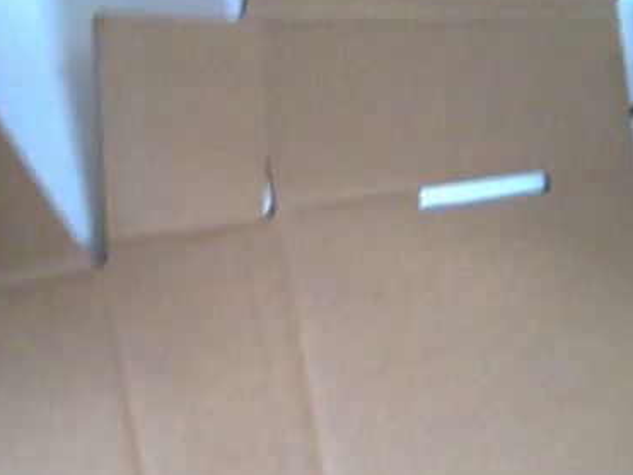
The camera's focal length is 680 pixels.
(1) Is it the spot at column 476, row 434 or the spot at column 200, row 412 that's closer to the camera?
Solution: The spot at column 200, row 412.
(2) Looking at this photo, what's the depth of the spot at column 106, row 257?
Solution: Approximately 15.3 centimeters.
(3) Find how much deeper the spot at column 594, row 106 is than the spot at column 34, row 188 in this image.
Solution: Approximately 11.6 centimeters.
